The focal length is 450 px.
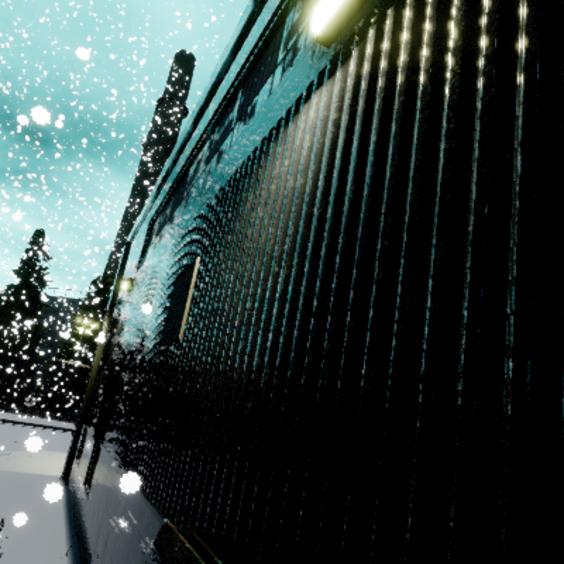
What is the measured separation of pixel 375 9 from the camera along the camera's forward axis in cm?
292

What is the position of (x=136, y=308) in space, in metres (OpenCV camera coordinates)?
(-3.12, 0.56, 9.22)

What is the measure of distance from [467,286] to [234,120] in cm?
537

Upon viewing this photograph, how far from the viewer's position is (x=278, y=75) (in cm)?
499

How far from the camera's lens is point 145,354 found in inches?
262

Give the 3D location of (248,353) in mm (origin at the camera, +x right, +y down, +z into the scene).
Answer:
(-245, 499, 3108)

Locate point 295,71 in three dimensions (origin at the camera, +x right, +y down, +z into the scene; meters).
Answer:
(0.08, -1.79, 4.00)

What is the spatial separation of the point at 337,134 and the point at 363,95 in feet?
0.84

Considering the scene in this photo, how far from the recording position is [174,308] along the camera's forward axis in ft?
18.5

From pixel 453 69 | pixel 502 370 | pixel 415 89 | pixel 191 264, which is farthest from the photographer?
pixel 191 264

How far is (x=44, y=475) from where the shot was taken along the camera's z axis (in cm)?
1240

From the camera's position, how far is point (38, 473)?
1261cm

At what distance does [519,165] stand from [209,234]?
3.90 metres

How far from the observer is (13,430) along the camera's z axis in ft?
77.2

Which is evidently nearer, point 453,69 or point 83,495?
point 453,69

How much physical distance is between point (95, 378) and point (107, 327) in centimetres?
164

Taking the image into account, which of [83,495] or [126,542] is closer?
[126,542]

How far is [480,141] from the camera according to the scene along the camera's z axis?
5.84 ft

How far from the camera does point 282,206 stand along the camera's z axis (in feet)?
11.0

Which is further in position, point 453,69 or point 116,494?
point 116,494

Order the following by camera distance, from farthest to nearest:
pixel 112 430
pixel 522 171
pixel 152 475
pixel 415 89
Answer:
pixel 112 430, pixel 152 475, pixel 415 89, pixel 522 171

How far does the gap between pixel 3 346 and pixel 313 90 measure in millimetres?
52713

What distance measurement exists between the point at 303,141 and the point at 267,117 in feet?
3.94
